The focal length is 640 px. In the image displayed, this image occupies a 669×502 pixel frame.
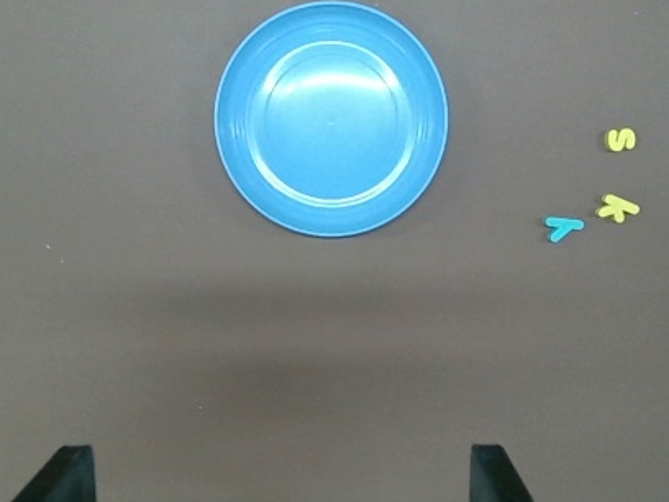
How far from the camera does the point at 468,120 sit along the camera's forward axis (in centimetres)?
56.1

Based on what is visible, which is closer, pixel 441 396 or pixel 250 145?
pixel 250 145

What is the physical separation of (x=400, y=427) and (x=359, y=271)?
154 millimetres

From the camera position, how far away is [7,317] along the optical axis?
0.577 m

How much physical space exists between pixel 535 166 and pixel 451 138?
3.15 inches

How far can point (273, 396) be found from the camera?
0.597 metres

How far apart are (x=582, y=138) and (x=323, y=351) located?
11.94 inches

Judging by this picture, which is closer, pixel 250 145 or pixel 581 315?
pixel 250 145

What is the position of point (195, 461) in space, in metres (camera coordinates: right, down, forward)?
(-0.131, 0.198, 0.605)

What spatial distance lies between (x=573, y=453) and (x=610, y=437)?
0.039 metres

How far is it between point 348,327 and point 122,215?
22.8cm

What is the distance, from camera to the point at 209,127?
555 mm

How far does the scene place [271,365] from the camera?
592 millimetres

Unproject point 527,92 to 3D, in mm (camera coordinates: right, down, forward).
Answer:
(171, -141, 559)

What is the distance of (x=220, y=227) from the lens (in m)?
0.570

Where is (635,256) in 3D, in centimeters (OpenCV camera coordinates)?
(27.6, 0.5, 58.6)

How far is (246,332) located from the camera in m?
0.586

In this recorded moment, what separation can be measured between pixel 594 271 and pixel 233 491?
394 mm

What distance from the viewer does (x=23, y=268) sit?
1.872 feet

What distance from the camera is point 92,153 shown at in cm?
55.6

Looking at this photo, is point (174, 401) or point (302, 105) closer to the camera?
point (302, 105)
